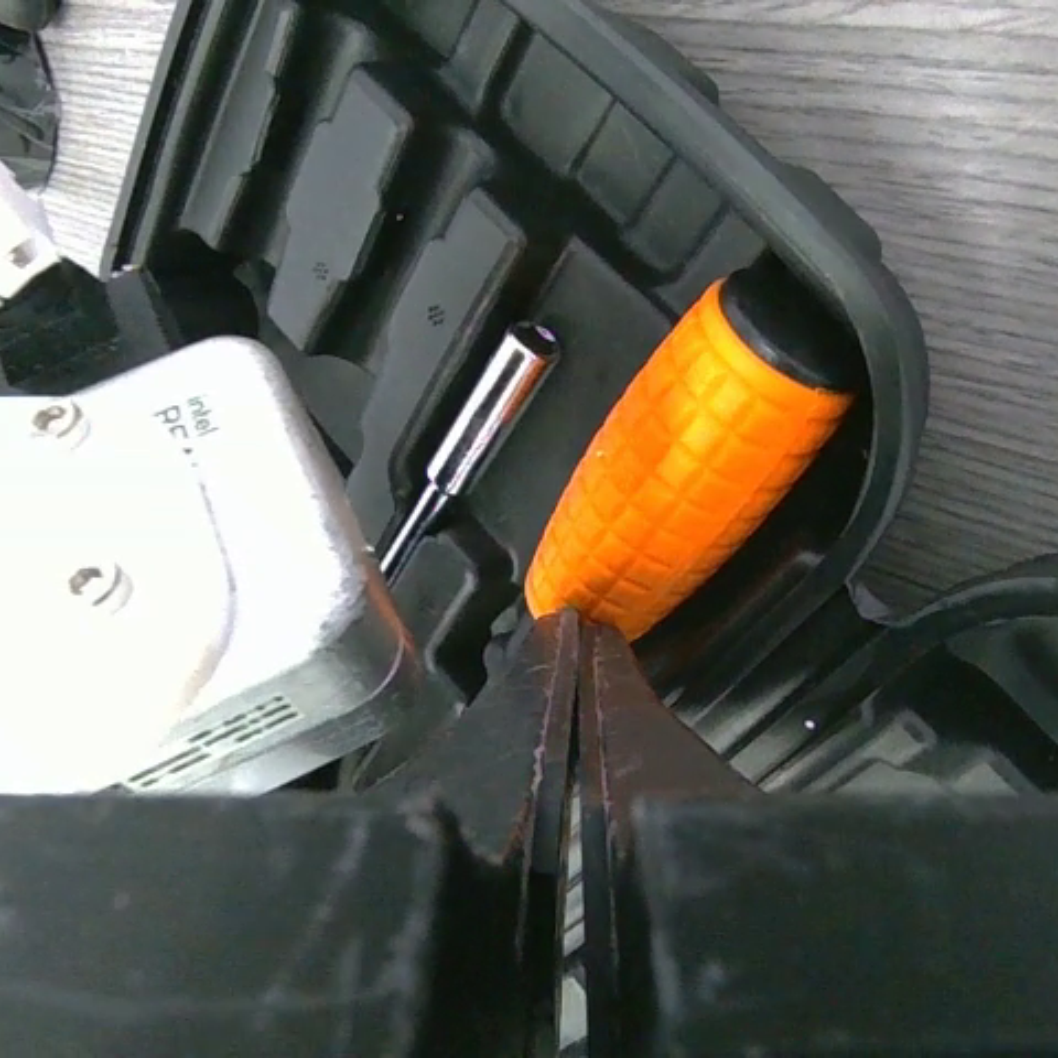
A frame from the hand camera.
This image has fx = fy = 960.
I want to know how far the screwdriver at (730, 408) is from the camera.
Answer:
12.0 cm
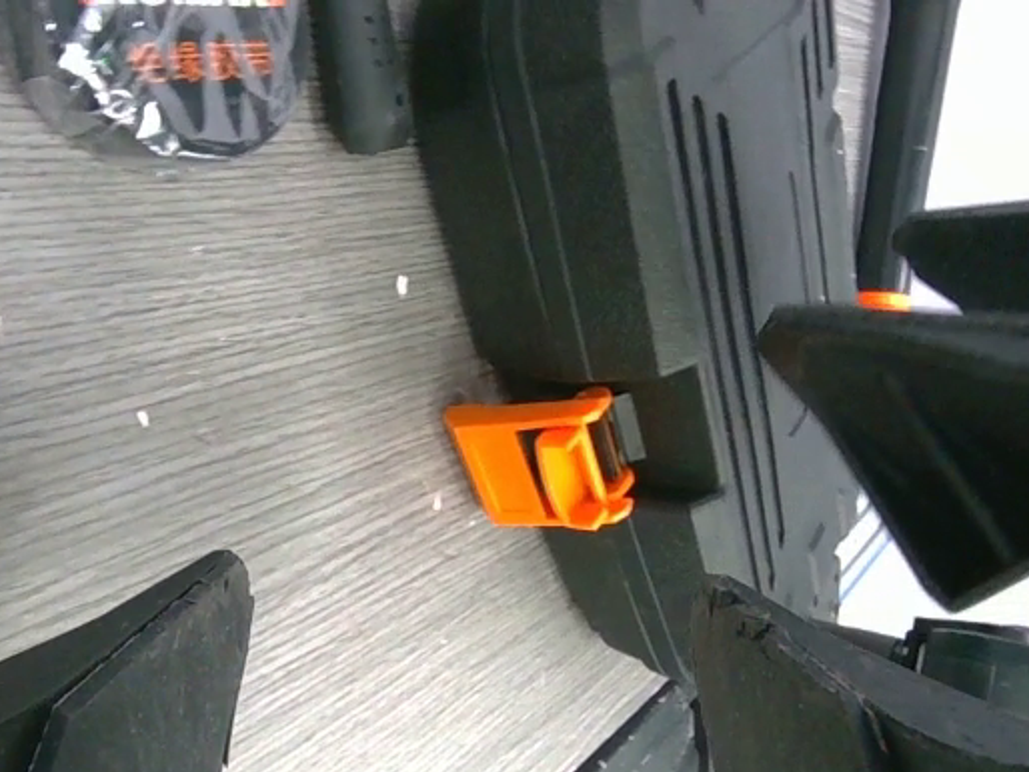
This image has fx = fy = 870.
I want to know how far the orange latch at (541, 479) is from the camera.
Answer:
24.0 cm
